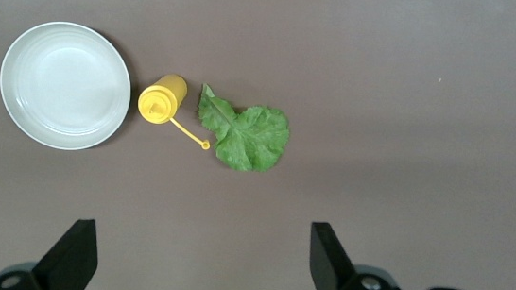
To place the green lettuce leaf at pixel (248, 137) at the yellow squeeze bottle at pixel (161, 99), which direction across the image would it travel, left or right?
left
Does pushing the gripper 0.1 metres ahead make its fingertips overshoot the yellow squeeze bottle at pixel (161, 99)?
no
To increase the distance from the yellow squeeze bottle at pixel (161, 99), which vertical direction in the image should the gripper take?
down
